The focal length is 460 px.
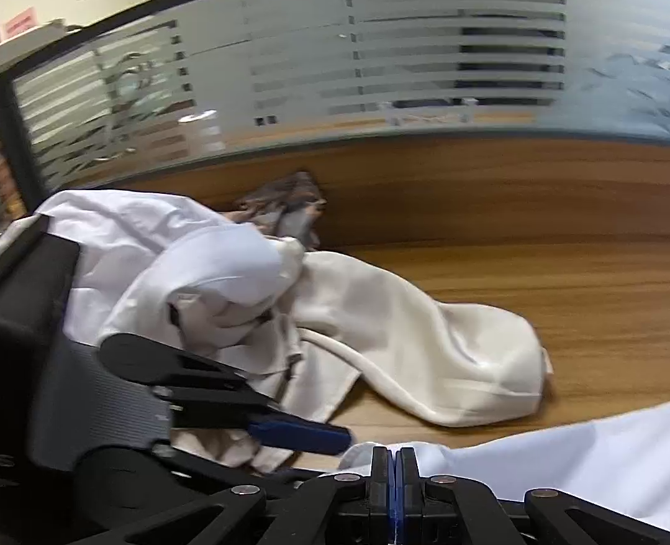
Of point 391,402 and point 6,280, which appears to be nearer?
point 6,280

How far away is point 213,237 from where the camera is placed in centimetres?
34.4

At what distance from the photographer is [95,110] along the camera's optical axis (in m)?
0.52

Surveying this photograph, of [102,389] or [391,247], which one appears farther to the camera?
[391,247]

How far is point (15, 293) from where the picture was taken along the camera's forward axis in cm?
12.5

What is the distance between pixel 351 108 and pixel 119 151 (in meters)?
0.30

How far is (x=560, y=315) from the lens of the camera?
416 millimetres

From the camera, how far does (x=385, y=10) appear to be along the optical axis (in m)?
0.43

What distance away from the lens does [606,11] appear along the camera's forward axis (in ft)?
1.24

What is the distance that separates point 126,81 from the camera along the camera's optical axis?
19.60 inches

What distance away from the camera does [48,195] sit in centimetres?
58.1

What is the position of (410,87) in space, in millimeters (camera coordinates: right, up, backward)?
(76, 202, -471)

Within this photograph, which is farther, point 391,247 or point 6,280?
point 391,247

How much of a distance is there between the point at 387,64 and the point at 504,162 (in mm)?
170

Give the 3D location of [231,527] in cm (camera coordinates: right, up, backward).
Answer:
(-1.9, -4.3, -6.9)

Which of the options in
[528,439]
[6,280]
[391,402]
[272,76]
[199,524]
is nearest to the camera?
[199,524]

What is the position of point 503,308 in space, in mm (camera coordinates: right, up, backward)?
(165, -33, -436)

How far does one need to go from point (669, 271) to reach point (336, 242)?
1.340 feet

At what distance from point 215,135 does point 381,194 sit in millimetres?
210

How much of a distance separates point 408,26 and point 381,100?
8.9cm

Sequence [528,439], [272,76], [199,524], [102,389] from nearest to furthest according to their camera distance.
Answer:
[199,524] < [102,389] < [528,439] < [272,76]

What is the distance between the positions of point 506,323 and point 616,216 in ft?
0.86

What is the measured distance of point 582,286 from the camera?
44.4 centimetres
